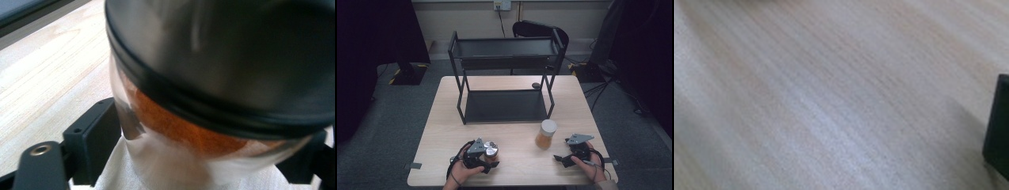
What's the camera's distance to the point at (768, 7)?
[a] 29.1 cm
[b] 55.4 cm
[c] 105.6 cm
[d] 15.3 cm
d
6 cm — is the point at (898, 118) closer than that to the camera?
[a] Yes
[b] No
b
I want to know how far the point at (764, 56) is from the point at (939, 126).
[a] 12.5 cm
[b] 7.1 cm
b
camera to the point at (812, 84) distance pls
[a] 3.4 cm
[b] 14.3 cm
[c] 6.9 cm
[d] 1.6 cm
b
